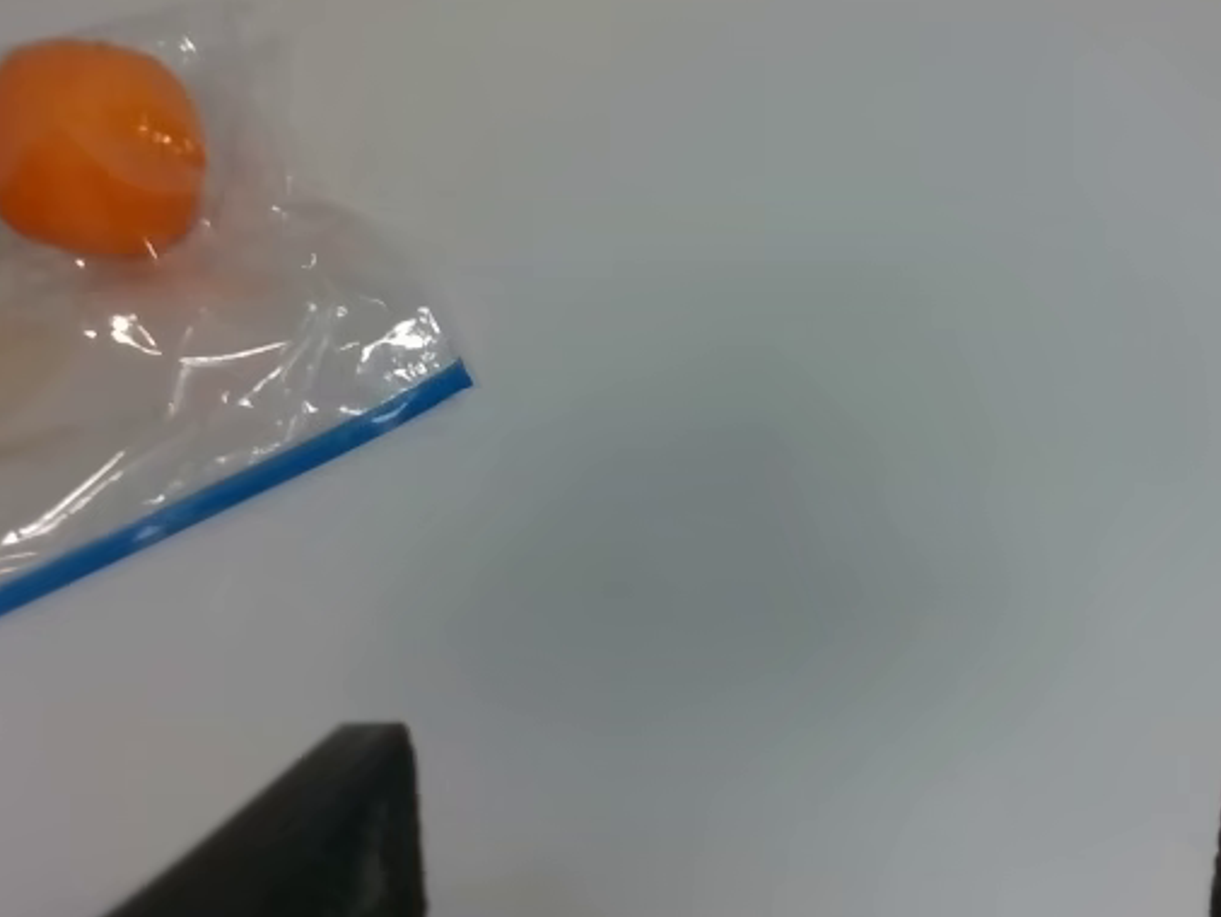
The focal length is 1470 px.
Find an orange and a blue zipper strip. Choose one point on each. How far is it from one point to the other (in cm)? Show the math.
Orange: at (97, 126), depth ≈ 48.8 cm
Blue zipper strip: at (452, 380), depth ≈ 49.5 cm
Difference in the image plane ≈ 14.1 cm
Depth difference = 49.5 − 48.8 = 0.7 cm
Total distance = √(difference in the image plane² + depth difference²) = √(14.1² + 0.7²) = 14.1 cm
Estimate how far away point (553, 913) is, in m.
0.383
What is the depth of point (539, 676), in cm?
42.6
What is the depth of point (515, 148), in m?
0.569
